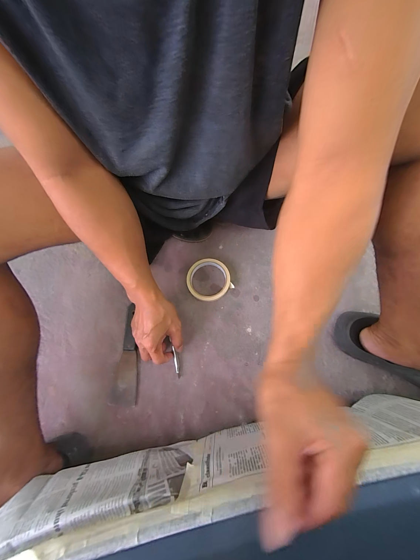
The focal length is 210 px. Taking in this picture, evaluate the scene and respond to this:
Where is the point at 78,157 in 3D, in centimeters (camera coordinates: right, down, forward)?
(-15.6, -14.6, 25.0)

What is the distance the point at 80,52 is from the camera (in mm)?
166

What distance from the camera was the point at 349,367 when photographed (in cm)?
42.1

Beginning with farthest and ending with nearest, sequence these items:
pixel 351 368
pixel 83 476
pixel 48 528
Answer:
pixel 351 368, pixel 83 476, pixel 48 528

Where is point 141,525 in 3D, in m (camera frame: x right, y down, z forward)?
(-0.067, 0.241, 0.207)

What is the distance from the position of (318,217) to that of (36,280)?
57.3cm

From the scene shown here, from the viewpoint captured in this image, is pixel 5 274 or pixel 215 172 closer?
pixel 215 172

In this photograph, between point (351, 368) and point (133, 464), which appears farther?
point (351, 368)

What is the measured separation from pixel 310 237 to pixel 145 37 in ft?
0.706

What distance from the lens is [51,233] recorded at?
0.309 metres

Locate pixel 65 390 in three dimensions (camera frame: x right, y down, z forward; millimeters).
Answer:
(-283, 217, 413)

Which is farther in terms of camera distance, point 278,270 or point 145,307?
point 145,307

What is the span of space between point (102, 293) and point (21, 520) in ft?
1.106

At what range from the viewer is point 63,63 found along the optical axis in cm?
17.0

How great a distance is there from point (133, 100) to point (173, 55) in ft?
0.178

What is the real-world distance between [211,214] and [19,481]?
0.512 m

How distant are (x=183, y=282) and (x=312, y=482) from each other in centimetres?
37.6

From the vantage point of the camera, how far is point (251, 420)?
0.400 meters

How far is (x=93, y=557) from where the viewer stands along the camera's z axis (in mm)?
196

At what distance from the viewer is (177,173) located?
0.297 metres

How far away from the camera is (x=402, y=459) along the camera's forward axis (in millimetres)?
219

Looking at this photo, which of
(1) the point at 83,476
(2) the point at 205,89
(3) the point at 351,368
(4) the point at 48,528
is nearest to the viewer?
(2) the point at 205,89

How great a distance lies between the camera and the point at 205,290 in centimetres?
47.0
